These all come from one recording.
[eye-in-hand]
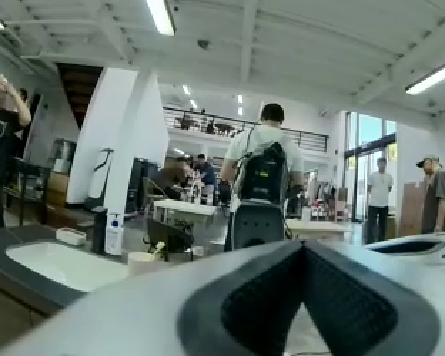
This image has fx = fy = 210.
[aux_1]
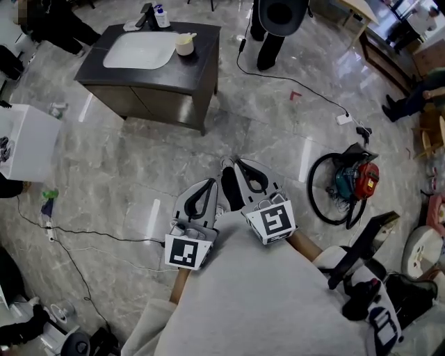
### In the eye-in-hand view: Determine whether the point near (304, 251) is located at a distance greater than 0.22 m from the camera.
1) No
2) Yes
1

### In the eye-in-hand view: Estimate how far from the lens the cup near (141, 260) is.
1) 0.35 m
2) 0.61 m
2

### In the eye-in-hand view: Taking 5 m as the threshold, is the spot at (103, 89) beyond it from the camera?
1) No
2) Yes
1

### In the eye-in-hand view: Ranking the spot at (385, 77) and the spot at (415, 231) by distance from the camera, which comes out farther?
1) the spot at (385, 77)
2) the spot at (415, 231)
2

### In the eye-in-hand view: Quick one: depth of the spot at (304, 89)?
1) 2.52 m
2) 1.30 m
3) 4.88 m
1

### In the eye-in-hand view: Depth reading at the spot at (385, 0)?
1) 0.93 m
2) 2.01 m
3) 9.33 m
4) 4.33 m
1

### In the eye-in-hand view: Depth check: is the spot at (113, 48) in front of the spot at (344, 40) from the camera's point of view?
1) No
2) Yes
1

